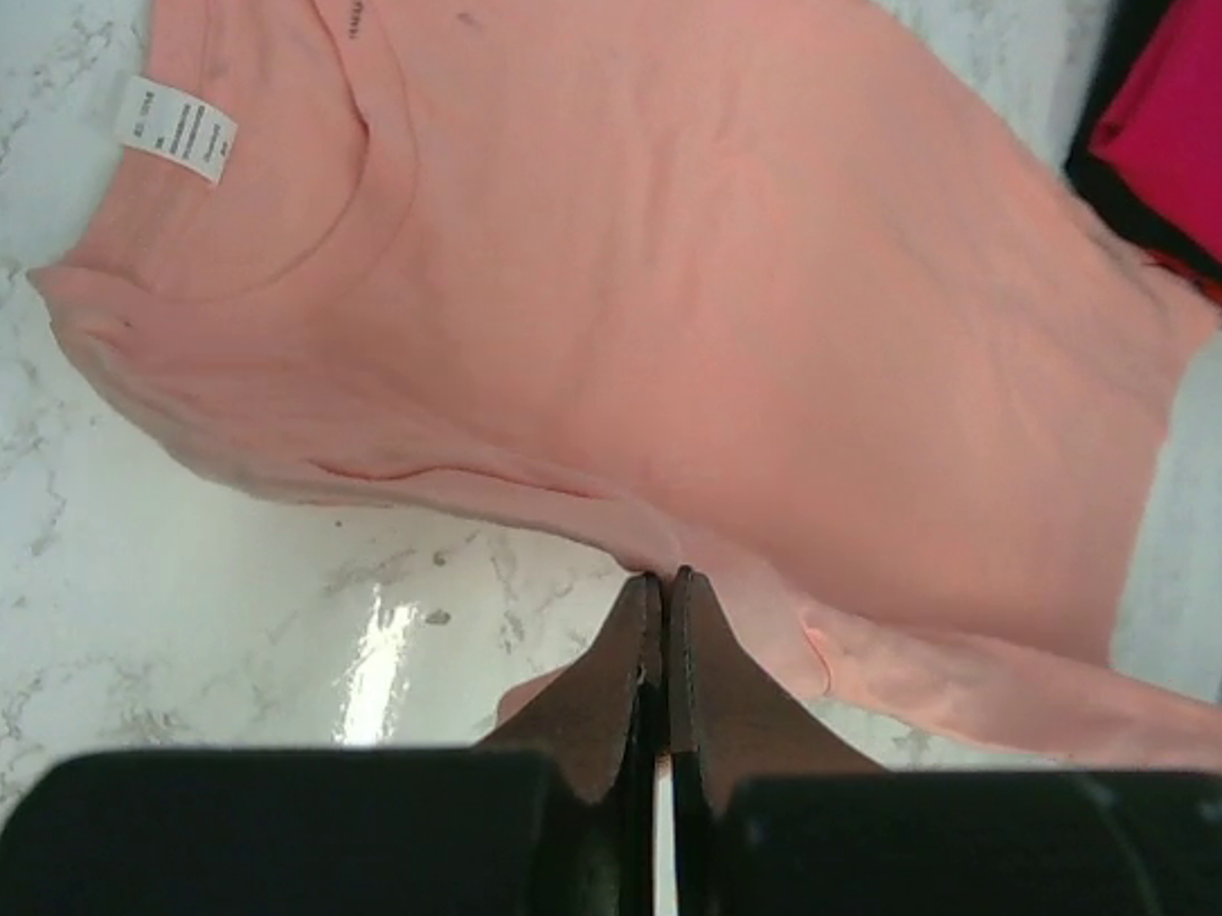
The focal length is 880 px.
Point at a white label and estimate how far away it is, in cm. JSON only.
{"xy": [165, 122], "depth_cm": 30.9}
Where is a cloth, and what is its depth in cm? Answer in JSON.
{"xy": [631, 248], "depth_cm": 41.2}
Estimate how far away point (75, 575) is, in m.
0.306
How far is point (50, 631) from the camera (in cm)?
30.4
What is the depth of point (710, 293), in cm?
43.7
